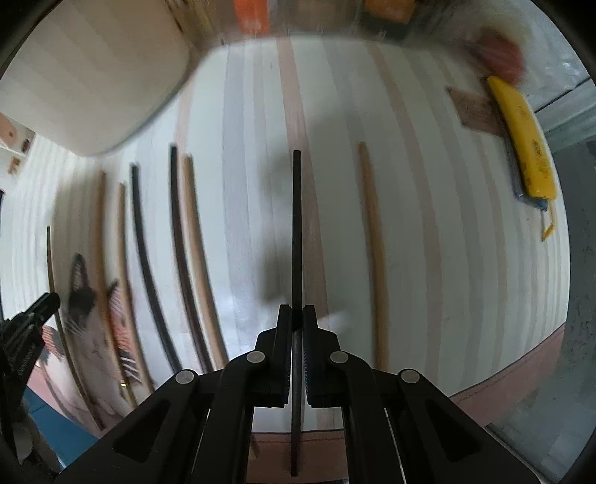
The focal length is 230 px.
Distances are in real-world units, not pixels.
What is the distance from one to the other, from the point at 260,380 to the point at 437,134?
207mm

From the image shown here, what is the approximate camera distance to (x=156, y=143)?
0.15 meters

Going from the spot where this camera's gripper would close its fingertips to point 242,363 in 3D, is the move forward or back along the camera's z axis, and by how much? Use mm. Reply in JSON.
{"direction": "back", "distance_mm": 60}

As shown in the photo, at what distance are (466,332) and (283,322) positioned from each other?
149mm

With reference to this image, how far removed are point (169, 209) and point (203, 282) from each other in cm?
5.9

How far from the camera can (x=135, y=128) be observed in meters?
0.14

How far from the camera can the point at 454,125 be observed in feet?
0.48

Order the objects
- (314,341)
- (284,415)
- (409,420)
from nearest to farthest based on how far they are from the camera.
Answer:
1. (409,420)
2. (314,341)
3. (284,415)

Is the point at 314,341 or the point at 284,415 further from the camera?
the point at 284,415

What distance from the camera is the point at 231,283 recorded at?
14.1cm

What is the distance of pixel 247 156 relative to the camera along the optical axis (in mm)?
146

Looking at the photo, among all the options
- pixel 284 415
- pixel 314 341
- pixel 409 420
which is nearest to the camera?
pixel 409 420

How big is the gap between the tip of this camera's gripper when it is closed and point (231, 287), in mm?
46

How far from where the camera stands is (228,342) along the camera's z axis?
139 millimetres

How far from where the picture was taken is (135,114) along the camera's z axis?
0.442 feet

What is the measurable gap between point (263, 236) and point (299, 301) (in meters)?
0.04

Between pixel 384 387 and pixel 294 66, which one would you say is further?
pixel 294 66

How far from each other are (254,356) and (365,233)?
10.3cm

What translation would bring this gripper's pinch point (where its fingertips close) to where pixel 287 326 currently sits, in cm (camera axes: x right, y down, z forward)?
(-0.5, -0.5, -3.3)

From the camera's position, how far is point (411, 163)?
0.14 metres

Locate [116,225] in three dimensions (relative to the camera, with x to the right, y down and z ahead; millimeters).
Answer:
(-146, -23, 144)

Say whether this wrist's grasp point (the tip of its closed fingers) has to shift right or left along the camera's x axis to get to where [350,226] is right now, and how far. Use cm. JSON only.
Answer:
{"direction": "right", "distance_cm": 3.3}

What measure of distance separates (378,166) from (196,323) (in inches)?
6.45

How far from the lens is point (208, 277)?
142 mm

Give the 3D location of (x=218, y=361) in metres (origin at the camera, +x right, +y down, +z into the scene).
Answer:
(-0.053, 0.073, 0.138)

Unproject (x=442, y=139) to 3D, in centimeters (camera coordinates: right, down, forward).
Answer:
(12.1, -9.5, 14.6)

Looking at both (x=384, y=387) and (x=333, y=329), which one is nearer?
(x=384, y=387)
